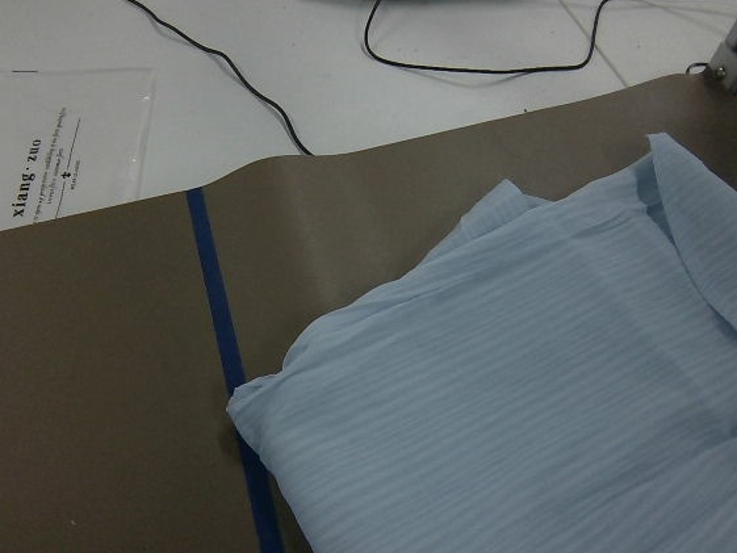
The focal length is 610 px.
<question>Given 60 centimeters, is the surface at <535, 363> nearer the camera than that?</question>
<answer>Yep.</answer>
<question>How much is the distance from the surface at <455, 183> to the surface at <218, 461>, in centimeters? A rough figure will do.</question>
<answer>22 centimeters.</answer>
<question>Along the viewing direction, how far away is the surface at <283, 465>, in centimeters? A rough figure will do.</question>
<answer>27 centimeters.</answer>
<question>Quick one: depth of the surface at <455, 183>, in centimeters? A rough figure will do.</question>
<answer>39 centimeters.</answer>
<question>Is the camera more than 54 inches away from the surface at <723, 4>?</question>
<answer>Nope.</answer>
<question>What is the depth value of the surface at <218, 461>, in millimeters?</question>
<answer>292 millimeters.</answer>
